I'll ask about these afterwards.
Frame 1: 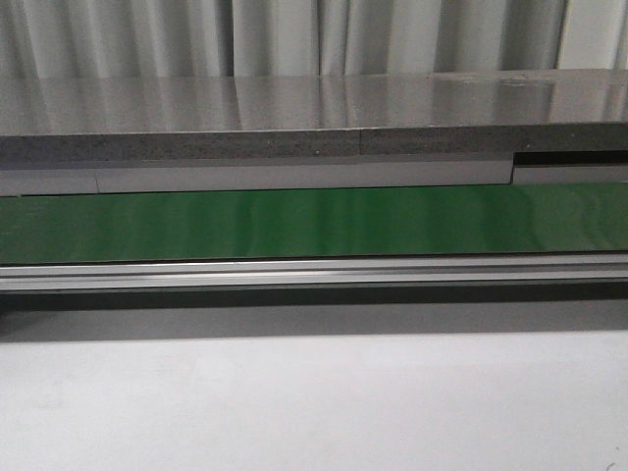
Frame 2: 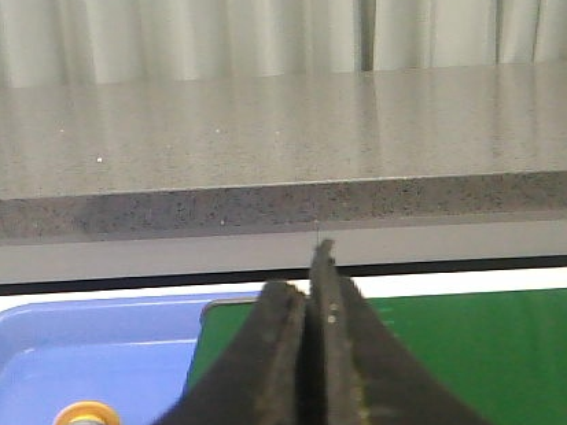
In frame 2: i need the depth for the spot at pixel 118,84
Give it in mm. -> 1186 mm
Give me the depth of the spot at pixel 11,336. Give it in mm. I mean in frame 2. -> 542 mm
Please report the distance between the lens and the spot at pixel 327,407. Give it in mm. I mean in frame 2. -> 84 mm
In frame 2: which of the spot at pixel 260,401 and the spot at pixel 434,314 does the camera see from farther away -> the spot at pixel 434,314
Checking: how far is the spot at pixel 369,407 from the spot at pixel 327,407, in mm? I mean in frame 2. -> 10 mm
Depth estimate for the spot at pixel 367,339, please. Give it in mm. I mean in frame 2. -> 93 mm
